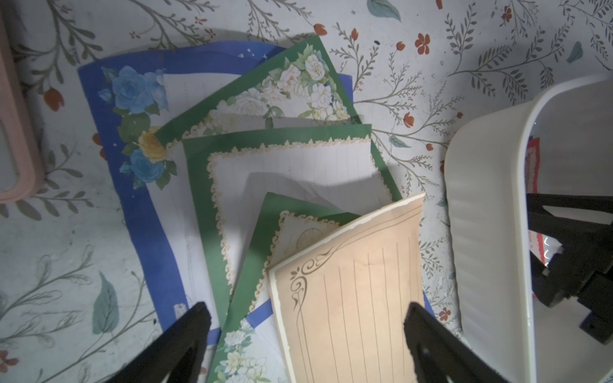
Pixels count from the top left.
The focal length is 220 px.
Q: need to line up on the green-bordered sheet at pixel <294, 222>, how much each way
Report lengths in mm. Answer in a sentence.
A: You point straight at the green-bordered sheet at pixel <294, 222> after moving 7 mm left and 12 mm up.
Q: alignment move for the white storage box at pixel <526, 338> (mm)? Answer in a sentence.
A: Getting the TCP in line with the white storage box takes 149 mm right and 60 mm down.
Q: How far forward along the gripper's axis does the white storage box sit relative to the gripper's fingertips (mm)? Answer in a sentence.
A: Counting only the direction the gripper points, the white storage box is ahead of the jaw tips by 25 mm.
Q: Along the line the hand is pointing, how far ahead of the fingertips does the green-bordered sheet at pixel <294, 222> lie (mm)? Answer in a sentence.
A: Depth-wise, along the approach, the green-bordered sheet at pixel <294, 222> lies in front of the fingers by 48 mm.
